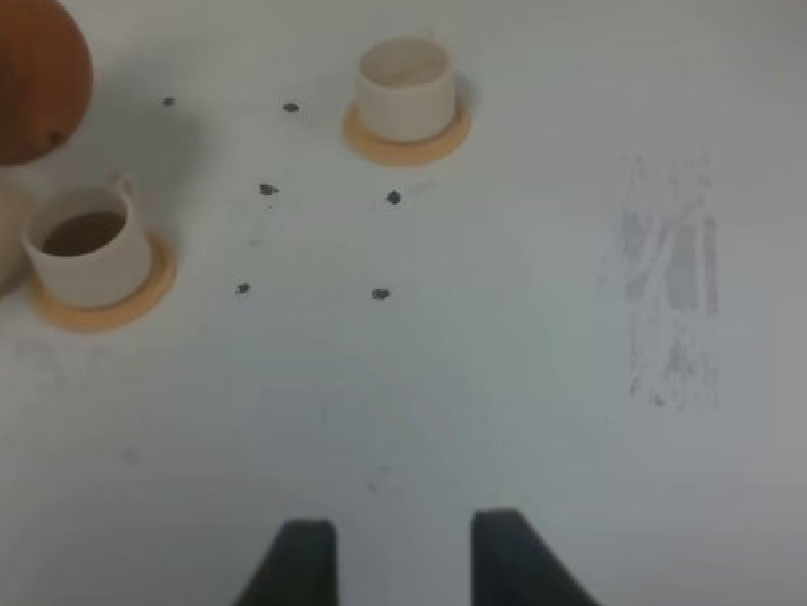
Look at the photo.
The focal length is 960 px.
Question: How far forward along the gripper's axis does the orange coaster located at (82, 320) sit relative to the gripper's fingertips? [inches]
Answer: That'd be 11.2 in.

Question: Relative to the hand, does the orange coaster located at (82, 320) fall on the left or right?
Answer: Hmm, left.

